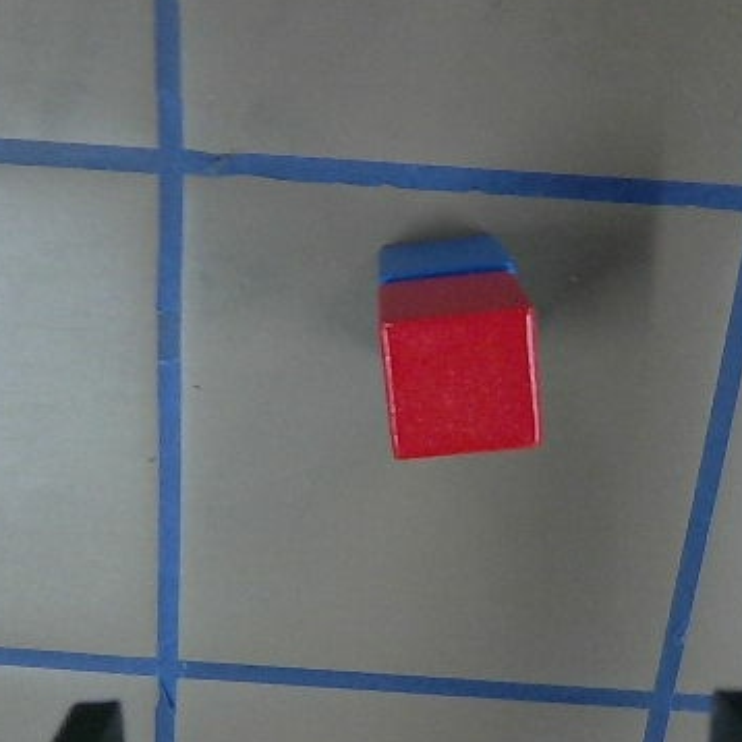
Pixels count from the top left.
Input: What distance separates the blue block at column 457, row 255 from the camera? Answer in cm.
Output: Maybe 36.5 centimetres.
Input: Does the red block at column 457, row 332 measure wider than 3.5 centimetres across? (yes/no)
Output: yes
